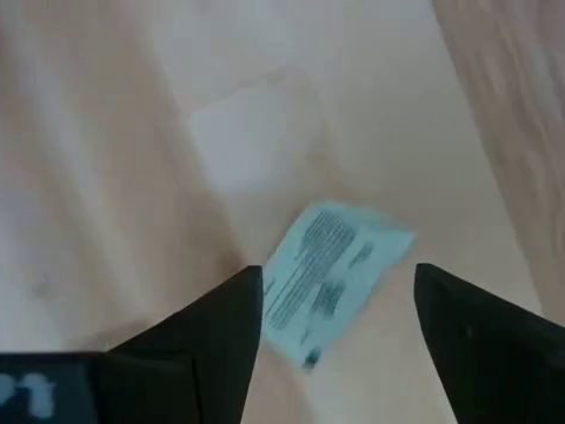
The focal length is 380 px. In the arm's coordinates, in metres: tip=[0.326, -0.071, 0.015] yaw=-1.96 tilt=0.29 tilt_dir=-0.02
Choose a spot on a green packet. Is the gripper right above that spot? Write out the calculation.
Green packet: pixel (343, 243)
Going straight down, the gripper lands at: (343, 270)
Gap right in the picture ≈ 0.000 m
Gap up in the picture ≈ 0.010 m
Picture right, in the arm's axes = (cos(yaw), sin(yaw)) = (cos(-1.96), sin(-1.96)) = (-0.379, -0.925)
Picture up, in the arm's axes = (-sin(yaw), cos(yaw)) = (0.925, -0.379)
Move = gap right × picture right + gap up × picture up = 0.000 × (-0.379, -0.925) + 0.010 × (0.925, -0.379) = (0.009, -0.004) m
Target = tip + move = (0.326, -0.071) + (0.009, -0.004) = (0.335, -0.075) m
Distance to move = √(0.009² + (-0.004)²) = 0.010 m
Lined up (within 0.02 m)? 0.010 < 0.02, so yes
